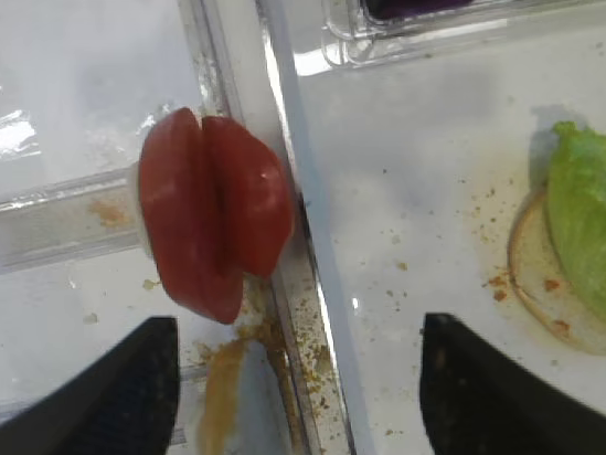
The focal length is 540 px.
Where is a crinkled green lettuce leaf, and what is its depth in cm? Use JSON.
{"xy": [597, 215], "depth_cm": 21.7}
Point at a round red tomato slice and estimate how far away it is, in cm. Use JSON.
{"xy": [200, 273], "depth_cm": 18.4}
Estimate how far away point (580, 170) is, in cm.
21.6
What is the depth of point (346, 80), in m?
0.244
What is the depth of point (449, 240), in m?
0.253
